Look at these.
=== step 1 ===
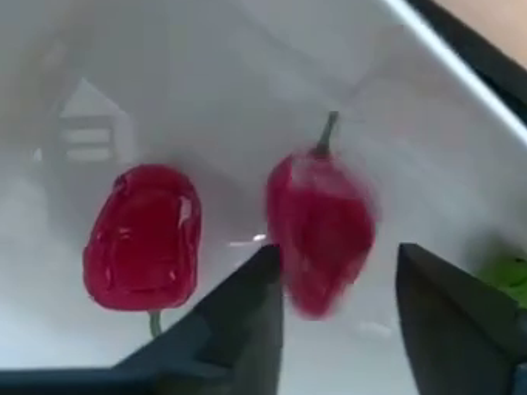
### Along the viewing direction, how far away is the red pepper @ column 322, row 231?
About 11.5 cm.

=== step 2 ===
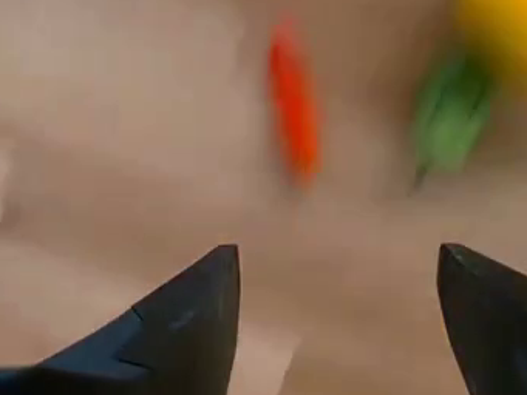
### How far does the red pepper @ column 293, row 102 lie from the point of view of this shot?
About 18.2 cm.

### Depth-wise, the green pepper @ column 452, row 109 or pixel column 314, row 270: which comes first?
The green pepper @ column 452, row 109.

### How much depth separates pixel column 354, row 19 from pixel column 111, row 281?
About 5.5 cm.

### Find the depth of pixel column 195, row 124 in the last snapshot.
About 20.3 cm.

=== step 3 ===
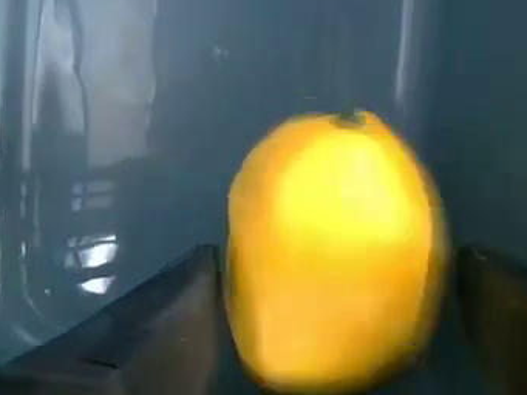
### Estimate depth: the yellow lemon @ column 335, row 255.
About 9.9 cm.

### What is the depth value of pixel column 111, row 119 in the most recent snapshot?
About 13.9 cm.

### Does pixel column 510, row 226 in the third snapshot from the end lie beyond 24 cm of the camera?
Nope.

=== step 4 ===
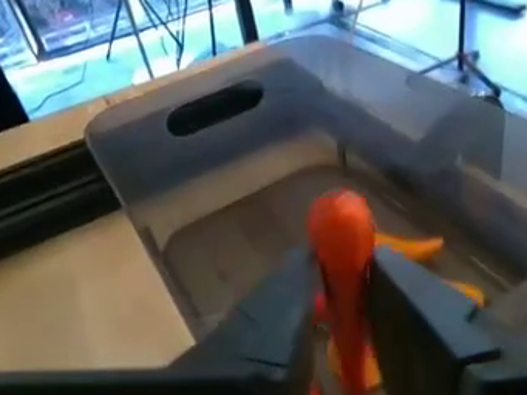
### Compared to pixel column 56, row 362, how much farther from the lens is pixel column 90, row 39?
About 280.7 cm.

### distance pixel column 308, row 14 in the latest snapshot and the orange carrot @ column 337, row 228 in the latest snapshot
About 311.3 cm.

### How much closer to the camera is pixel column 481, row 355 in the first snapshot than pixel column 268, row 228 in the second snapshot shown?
14.2 cm.

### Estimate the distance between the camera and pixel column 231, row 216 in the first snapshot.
About 13.4 cm.

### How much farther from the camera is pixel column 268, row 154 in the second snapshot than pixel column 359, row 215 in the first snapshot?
8.3 cm.

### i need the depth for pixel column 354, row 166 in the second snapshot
About 19.2 cm.

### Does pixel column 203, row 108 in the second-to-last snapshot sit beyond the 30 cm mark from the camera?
Nope.

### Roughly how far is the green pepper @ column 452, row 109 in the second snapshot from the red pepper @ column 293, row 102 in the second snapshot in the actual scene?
About 5.6 cm.

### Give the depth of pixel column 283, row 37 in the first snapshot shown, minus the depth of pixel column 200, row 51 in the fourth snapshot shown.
-251.4 cm.

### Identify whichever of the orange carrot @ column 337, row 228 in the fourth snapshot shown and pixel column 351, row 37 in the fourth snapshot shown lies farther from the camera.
Pixel column 351, row 37 in the fourth snapshot shown.

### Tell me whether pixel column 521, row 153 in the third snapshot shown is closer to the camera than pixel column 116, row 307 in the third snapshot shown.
Nope.

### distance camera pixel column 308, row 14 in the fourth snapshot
About 299.5 cm.

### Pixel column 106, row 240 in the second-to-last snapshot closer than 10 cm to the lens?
Nope.

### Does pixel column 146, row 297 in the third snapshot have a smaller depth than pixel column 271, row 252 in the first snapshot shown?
Yep.

